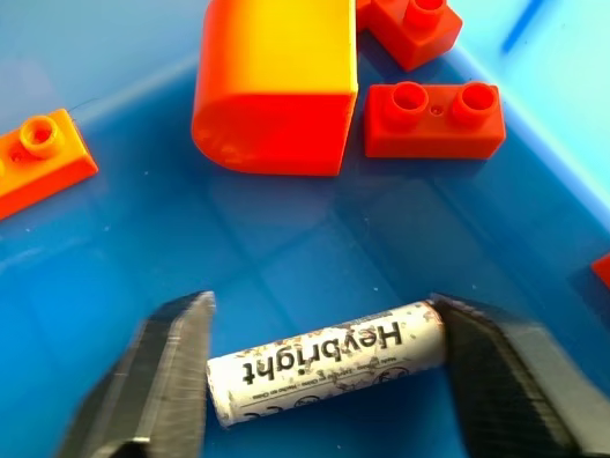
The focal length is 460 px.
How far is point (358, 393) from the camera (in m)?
0.102
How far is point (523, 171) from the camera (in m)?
0.118
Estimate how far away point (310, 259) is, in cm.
11.3
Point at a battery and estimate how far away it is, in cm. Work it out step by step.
Location: (327, 361)
Edges: (319, 330), (336, 394)
Span in the image = √((336 - 319)² + (394 - 330)²) = 66 px
Physical span ≈ 1.4 cm
Depth = focal length · physical span / span in the image = 460 · 1.4 / 66 = 9.8 cm
